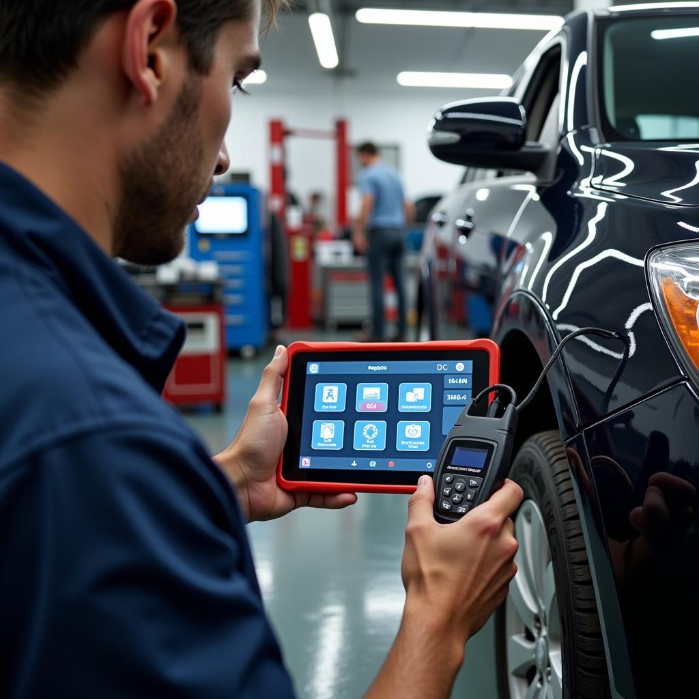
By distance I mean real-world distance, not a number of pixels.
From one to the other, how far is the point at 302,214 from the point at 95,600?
10.7 metres

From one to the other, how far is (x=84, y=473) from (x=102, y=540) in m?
0.04

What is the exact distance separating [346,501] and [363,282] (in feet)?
27.6

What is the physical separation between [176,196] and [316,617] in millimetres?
1670

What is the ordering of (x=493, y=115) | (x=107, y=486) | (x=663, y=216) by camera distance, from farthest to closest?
(x=493, y=115)
(x=663, y=216)
(x=107, y=486)

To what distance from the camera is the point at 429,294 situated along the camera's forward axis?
2.81 metres

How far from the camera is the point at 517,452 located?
1554 mm

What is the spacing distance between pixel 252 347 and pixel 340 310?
2.33 metres

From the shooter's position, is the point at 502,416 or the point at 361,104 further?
the point at 361,104

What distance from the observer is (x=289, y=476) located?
120 cm

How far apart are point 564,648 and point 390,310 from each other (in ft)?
30.8

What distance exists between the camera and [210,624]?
502mm

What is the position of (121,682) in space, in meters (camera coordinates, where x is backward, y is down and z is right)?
(-0.46, 0.18, -0.12)

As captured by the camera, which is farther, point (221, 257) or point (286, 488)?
point (221, 257)

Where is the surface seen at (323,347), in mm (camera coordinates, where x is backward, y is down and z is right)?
(-1246, -3, -39)

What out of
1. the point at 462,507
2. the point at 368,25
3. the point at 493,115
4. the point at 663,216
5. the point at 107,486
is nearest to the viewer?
the point at 107,486

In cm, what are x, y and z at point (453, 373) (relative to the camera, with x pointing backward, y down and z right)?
(-117, 3, 14)

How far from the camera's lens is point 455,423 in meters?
0.97

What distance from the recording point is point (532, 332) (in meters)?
1.31

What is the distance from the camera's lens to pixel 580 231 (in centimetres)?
126

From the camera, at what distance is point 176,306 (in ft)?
16.3

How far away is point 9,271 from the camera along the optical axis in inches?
20.3
